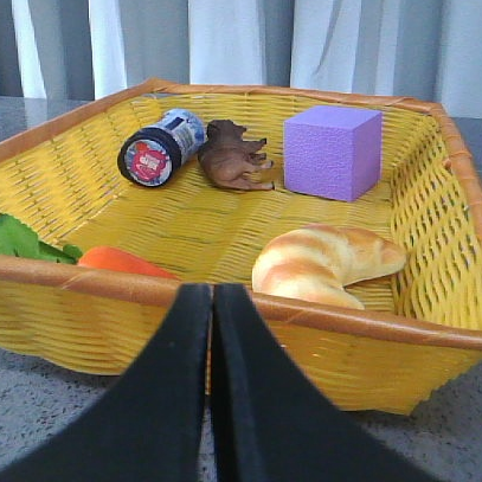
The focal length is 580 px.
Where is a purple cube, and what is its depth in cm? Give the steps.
Pixel: (331, 143)
Edges: (285, 151), (380, 154)
Span in the image = sqrt((380 - 285)**2 + (154 - 151)**2) = 95 px
True span ~ 8.0 cm
Distance = focal length * true span / span in the image = 580 * 8.0 / 95 = 48.8 cm
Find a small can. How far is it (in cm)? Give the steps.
Pixel: (162, 145)
Edges: (142, 128), (181, 166)
Span in the image = sqrt((181 - 142)**2 + (166 - 128)**2) = 54 px
True span ~ 4.4 cm
Distance = focal length * true span / span in the image = 580 * 4.4 / 54 = 47.3 cm
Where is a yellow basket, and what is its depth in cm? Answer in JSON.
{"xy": [455, 309], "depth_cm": 24.3}
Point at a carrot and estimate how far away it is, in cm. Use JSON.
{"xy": [100, 257], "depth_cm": 27.7}
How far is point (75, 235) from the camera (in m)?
0.406
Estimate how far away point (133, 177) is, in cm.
47.9
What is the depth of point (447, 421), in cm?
25.9
